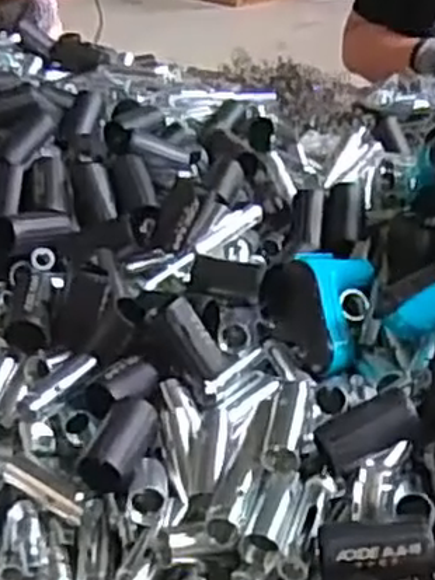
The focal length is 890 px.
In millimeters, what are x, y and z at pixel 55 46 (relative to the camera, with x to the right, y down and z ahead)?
(-203, -304, 1157)

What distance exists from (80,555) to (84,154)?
459 mm

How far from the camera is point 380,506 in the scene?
50.1cm

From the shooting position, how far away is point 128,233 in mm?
744

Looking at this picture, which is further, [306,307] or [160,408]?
[306,307]

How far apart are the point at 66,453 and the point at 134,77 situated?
0.62m

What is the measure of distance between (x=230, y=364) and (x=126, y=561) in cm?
18.3

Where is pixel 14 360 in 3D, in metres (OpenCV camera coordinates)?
(-0.156, 0.055, 0.685)

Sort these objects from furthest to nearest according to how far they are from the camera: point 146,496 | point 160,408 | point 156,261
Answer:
point 156,261
point 160,408
point 146,496

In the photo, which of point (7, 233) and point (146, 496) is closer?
point (146, 496)

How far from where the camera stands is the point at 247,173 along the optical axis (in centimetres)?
87.8

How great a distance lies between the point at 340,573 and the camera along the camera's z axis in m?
0.45

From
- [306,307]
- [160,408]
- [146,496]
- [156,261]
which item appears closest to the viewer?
[146,496]

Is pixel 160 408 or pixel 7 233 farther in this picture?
pixel 7 233

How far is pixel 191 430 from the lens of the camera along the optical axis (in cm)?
59.1

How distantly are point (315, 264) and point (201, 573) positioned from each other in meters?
0.29

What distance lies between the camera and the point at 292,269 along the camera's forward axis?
28.24 inches

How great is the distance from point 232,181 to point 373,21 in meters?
0.92

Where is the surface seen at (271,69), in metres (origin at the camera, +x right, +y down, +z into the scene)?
(0.075, -0.301, 1.251)

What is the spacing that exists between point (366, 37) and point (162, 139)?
907 millimetres

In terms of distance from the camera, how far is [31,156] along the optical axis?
83.3 cm

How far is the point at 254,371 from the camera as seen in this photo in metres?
0.68

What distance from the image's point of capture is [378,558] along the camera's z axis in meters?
0.46
